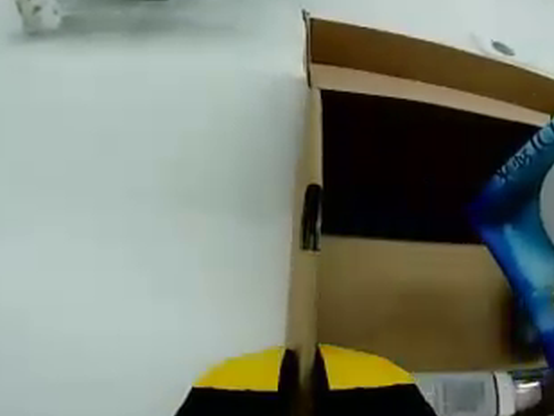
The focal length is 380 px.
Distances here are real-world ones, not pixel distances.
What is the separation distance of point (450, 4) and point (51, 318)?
0.67 metres

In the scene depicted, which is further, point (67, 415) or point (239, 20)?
point (239, 20)

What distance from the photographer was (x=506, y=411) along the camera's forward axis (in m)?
0.14

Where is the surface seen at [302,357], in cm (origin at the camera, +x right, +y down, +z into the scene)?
(0.7, 4.4, 10.6)

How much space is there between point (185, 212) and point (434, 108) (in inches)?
6.28

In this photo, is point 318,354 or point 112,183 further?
point 112,183

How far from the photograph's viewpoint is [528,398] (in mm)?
145

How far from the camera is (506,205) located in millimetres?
162

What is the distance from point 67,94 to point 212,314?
0.25 m

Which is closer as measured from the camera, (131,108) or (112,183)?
(112,183)

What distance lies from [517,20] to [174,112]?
626 millimetres

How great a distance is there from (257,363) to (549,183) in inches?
5.80

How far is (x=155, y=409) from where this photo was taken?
0.533 ft

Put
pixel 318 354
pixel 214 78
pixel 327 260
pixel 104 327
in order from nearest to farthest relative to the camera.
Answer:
pixel 318 354, pixel 104 327, pixel 327 260, pixel 214 78

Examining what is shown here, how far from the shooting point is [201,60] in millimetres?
343

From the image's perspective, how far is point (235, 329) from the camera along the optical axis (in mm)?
193

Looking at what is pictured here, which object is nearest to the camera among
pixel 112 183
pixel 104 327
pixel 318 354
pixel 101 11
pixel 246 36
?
pixel 318 354

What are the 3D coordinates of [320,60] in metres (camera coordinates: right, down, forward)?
(0.036, -0.128, 0.308)

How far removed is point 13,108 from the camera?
290 mm

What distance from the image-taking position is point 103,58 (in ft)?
1.12

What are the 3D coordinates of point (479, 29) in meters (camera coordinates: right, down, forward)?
(0.301, -0.264, 0.461)

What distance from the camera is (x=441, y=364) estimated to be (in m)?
0.18

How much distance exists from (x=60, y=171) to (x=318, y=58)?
0.757 ft
